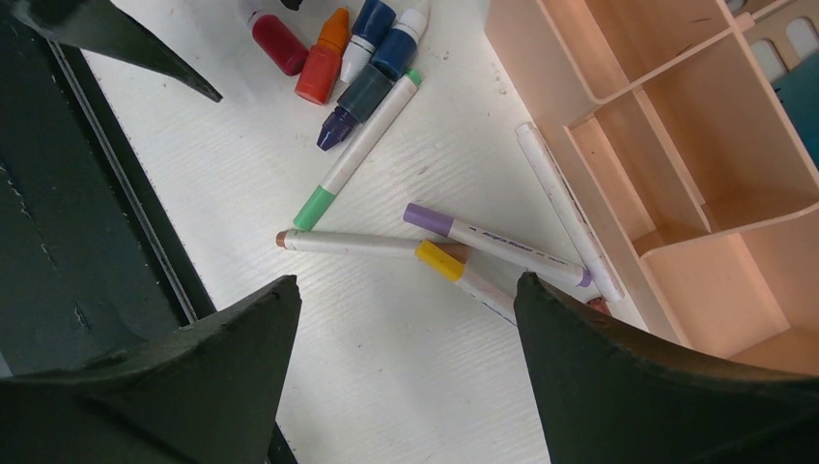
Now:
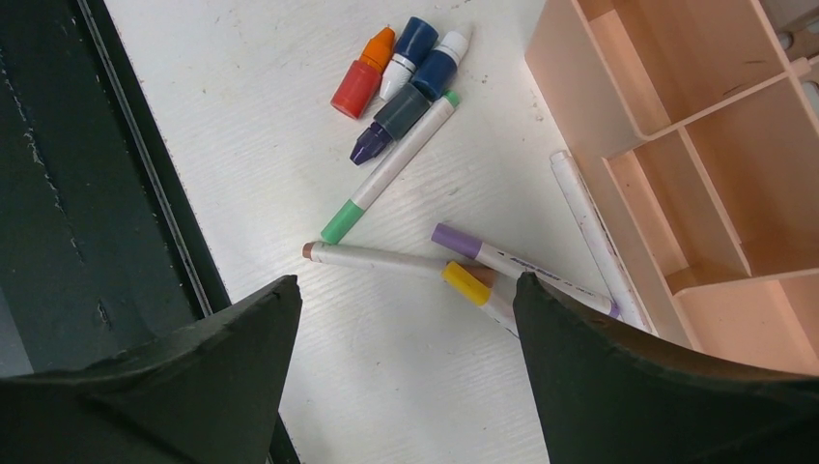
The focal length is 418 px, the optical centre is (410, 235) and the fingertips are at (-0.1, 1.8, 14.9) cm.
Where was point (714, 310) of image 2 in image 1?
[680, 269]
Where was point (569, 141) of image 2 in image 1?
[533, 113]
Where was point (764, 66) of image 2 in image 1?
[711, 23]
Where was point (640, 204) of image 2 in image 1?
[605, 170]
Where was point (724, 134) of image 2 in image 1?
[681, 94]
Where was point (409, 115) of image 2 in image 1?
[373, 96]
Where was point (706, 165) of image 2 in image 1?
[667, 127]
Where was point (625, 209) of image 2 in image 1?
[590, 177]
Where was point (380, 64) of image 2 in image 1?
[339, 46]
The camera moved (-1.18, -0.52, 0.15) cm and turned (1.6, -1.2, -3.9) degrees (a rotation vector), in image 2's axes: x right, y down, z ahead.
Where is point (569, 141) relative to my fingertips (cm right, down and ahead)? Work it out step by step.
In image 1: (533, 113)
Lens distortion: small
Corrected for the turn = (533, 113) rotated by (-1.6, 1.2, 3.9) degrees = (549, 134)
Disparity in x = 549 − 569 = -20 px
Pixels from centre = 549 − 410 = 139 px
Depth = (focal length × move right − pixels from centre × move ahead) / disparity = (418 × (-1.18) − 139 × 0.15) / (-20) = (-493.24 − 20.85) / (-20) = -514.09 / (-20) = 25.7 cm
Right of the camera = (x − centre x) × depth / focal length = (569 − 410) × 25.7 / 418 = 9.8 cm
Down from the camera = (y − centre y) × depth / focal length = (141 − 235) × 25.7 / 418 = -5.8 cm
Offset = (right, down, depth) − fingertips = (9.8, -5.8, 25.7) − (-0.1, 1.8, 14.9) = (9.9, -7.6, 10.8) cm
Would closing now pinch that exact spot? no
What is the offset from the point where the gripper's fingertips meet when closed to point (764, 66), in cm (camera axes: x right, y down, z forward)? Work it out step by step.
In image 1: (711, 23)
Lens distortion: small
Corrected for the turn = (711, 23) rotated by (-1.6, 1.2, 3.9) degrees = (734, 55)
Disparity in x = 734 − 764 = -30 px
Pixels from centre = 734 − 410 = 324 px
Depth = (focal length × move right − pixels from centre × move ahead) / disparity = (418 × (-1.18) − 324 × 0.15) / (-30) = (-493.24 − 48.6) / (-30) = -541.84 / (-30) = 18.1 cm
Right of the camera ≈ 15.5 cm
Down from the camera ≈ -7.4 cm
Offset = (right, down, depth) − fingertips = (15.5, -7.4, 18.1) − (-0.1, 1.8, 14.9) = (15.6, -9.2, 3.2) cm
Would closing now pinch that exact spot? no
